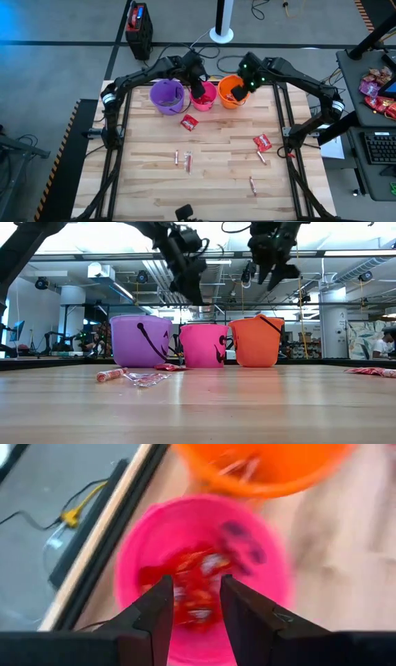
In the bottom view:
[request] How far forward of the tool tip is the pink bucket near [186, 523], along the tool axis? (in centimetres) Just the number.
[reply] 13.4
